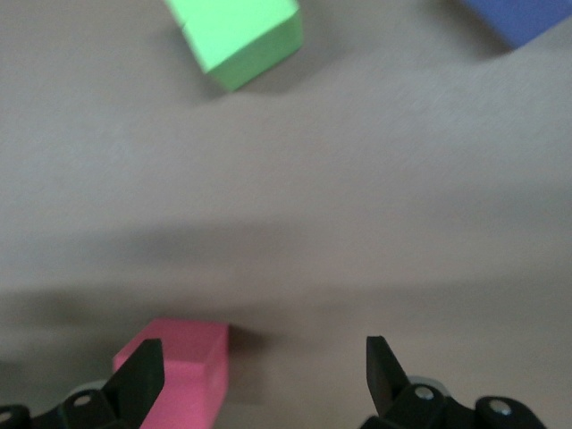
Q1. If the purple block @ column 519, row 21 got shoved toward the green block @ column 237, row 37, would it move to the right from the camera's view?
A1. No

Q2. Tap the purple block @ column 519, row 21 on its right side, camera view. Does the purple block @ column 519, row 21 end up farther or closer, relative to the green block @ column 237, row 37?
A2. Closer

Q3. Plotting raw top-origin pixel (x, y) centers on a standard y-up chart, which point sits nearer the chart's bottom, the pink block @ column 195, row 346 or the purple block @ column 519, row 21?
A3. The purple block

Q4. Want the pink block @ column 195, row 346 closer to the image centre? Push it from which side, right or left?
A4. Left

